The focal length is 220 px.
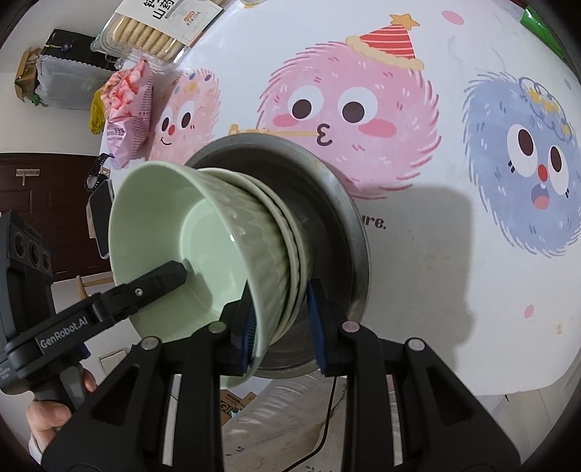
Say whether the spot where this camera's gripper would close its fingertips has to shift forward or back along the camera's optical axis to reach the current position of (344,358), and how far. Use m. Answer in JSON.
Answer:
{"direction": "back", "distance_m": 0.063}

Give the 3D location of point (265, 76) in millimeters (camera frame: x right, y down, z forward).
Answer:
(-15, -154, 189)

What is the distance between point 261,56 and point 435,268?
26.2cm

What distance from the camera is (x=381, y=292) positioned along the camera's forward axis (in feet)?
0.516

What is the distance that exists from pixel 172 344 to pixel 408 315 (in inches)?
6.46

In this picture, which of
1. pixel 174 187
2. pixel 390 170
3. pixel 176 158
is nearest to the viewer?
pixel 174 187

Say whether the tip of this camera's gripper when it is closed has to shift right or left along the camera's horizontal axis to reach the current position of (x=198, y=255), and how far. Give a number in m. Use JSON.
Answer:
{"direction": "left", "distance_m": 0.061}

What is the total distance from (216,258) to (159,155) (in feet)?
0.718

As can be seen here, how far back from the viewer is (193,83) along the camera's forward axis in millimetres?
238

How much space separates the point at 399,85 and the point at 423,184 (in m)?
0.084

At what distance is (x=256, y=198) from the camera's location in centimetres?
11.1

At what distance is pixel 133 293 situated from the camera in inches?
4.19

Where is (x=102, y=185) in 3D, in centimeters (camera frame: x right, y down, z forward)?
(-38.3, -9.2, 35.9)

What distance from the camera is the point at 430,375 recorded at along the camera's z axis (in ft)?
0.164

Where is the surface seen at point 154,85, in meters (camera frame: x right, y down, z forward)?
(-0.222, -0.251, 0.286)

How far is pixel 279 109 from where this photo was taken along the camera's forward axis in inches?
7.29

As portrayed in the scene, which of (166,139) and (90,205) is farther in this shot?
(90,205)

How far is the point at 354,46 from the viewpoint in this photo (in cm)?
14.5

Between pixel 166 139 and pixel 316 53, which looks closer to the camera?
pixel 316 53

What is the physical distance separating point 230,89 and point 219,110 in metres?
0.028

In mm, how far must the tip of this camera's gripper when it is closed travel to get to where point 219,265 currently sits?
48

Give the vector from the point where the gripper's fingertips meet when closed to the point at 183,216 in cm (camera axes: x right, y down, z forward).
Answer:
(-6.9, -4.5, 1.5)

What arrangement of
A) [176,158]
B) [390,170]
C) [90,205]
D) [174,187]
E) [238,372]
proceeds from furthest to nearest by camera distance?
[90,205], [176,158], [390,170], [174,187], [238,372]

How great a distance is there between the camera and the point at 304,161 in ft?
0.402

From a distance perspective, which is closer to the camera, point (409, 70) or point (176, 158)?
point (409, 70)

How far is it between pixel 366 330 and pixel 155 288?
4.80 inches

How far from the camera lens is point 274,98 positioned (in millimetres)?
187
